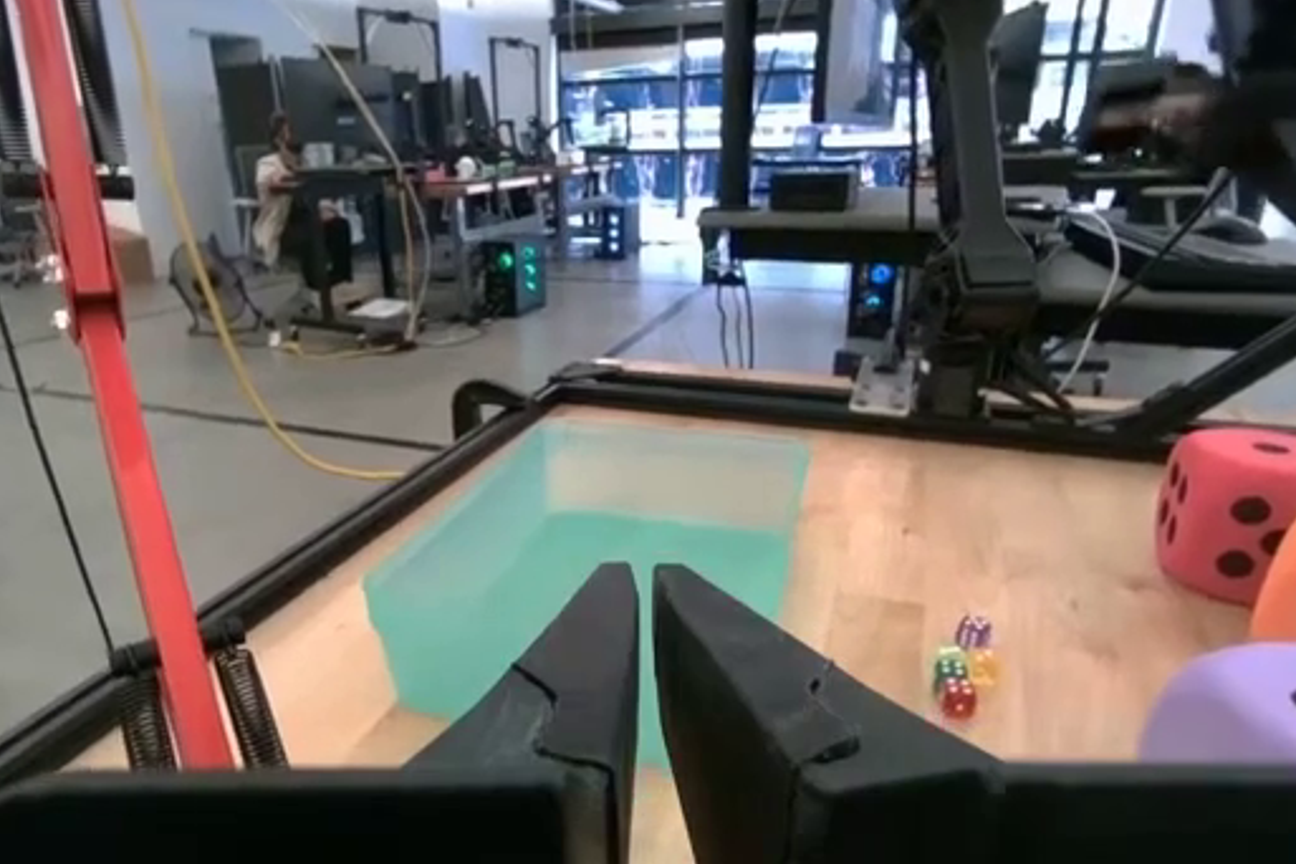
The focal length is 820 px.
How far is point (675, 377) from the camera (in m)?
0.822
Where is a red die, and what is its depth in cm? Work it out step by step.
Location: (1249, 476)
Edges: (1236, 602), (1278, 433)
Span in the image = sqrt((1278 - 1236)^2 + (602 - 433)^2) = 174 px
Real span: about 9.9 cm
Distance from the camera = focal length * real span / span in the image = 820 * 9.9 / 174 = 46.7 cm
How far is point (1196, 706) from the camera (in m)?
0.270
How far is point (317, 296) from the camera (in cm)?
450.5
